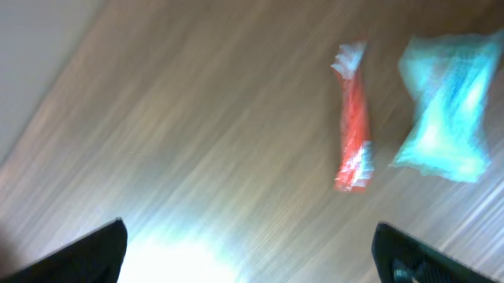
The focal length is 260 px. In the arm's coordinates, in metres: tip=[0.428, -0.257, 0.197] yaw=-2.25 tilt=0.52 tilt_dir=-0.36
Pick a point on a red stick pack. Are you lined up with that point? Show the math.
Red stick pack: at (354, 174)
Where the gripper would land: (281, 181)
Error right in the image ≈ 0.078 m
Error up in the image ≈ 0.010 m
Image right, in the arm's axes = (cos(yaw), sin(yaw)) = (cos(-2.25), sin(-2.25)) = (-0.628, -0.778)
Image up, in the arm's axes = (-sin(yaw), cos(yaw)) = (0.778, -0.628)
Move = error right × image right + error up × image up = 0.078 × (-0.628, -0.778) + 0.010 × (0.778, -0.628) = (-0.041, -0.067) m
New position = tip + move = (0.428, -0.257) + (-0.041, -0.067) = (0.387, -0.324) m
Length of the move = √((-0.041)² + (-0.067)²) = 0.079 m
Lined up (within 0.02 m)? 0.079 ≥ 0.02, so no
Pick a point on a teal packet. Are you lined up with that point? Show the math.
Teal packet: at (449, 63)
Where the gripper would land: (281, 181)
Error right in the image ≈ 0.160 m
Error up in the image ≈ 0.118 m
Image right, in the arm's axes = (cos(yaw), sin(yaw)) = (cos(-2.25), sin(-2.25)) = (-0.628, -0.778)
Image up, in the arm's axes = (-sin(yaw), cos(yaw)) = (0.778, -0.628)
Move = error right × image right + error up × image up = 0.160 × (-0.628, -0.778) + 0.118 × (0.778, -0.628) = (-0.009, -0.199) m
New position = tip + move = (0.428, -0.257) + (-0.009, -0.199) = (0.419, -0.456) m
Length of the move = √((-0.009)² + (-0.199)²) = 0.199 m
Lined up (within 0.02 m)? 0.199 ≥ 0.02, so no
